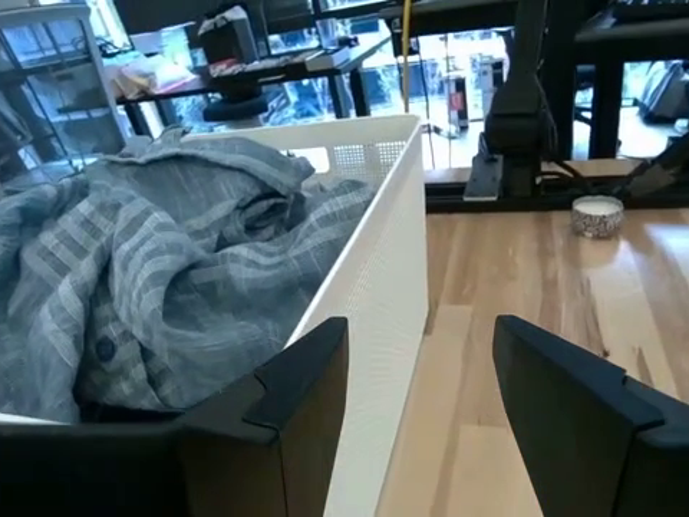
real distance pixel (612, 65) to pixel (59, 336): 1.00 metres
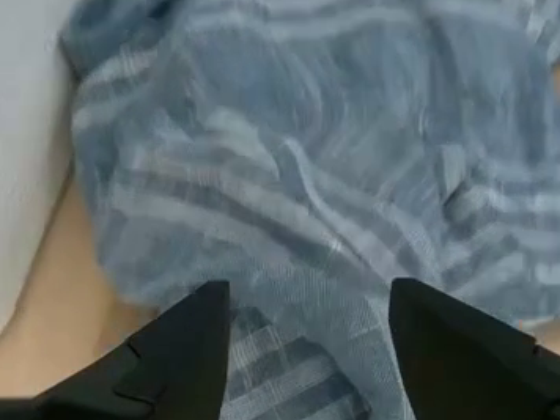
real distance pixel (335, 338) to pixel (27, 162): 0.14 metres
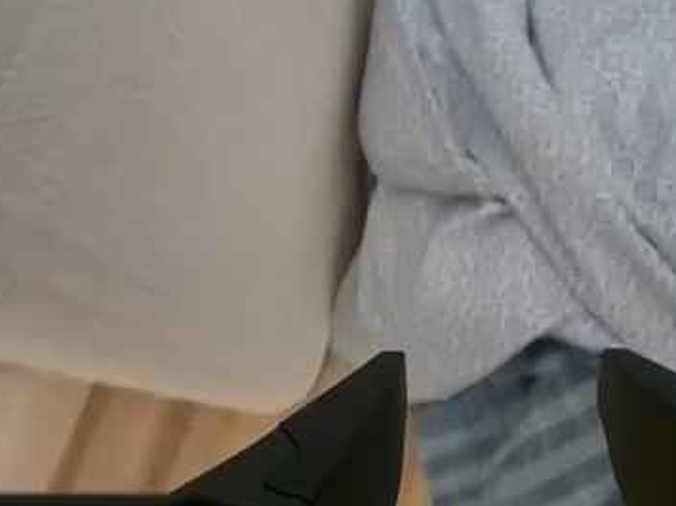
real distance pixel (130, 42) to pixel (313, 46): 0.10 metres
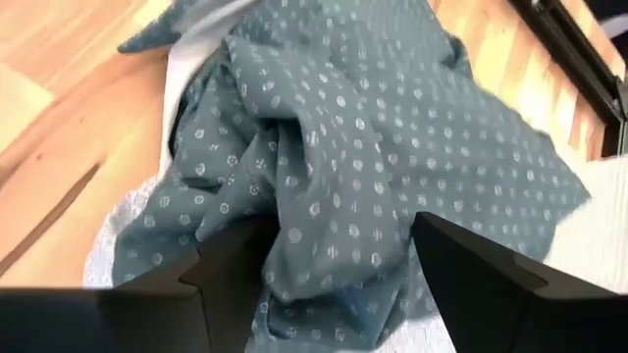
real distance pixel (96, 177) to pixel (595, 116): 0.70 metres
